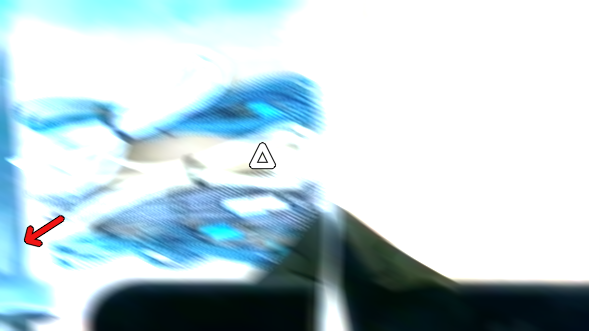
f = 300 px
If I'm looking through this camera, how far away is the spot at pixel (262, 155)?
158 millimetres
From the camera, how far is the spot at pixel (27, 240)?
197 millimetres
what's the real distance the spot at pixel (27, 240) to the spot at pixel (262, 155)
176 millimetres
